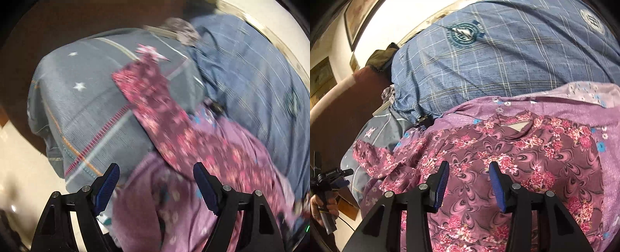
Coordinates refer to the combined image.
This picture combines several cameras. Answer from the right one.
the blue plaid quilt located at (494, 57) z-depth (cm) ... 32.9
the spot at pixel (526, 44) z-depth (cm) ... 26.1
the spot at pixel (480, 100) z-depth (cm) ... 37.4
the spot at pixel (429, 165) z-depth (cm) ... 27.9
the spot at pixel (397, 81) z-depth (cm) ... 53.6
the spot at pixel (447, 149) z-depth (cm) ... 29.8
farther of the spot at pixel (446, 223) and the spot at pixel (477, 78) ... spot at pixel (477, 78)
